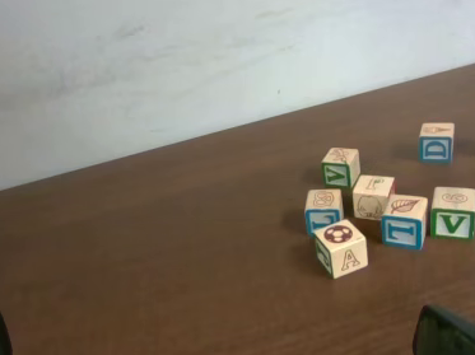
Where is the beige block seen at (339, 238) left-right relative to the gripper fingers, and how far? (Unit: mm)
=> For the beige block seen at (339, 238): 96 mm right.
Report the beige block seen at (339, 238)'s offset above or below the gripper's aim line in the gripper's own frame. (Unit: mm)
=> The up/down move of the end effector in its own frame that lines it up with the beige block seen at (339, 238) is 105 mm down.
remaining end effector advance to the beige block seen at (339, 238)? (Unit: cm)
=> The beige block seen at (339, 238): 19.8 cm.
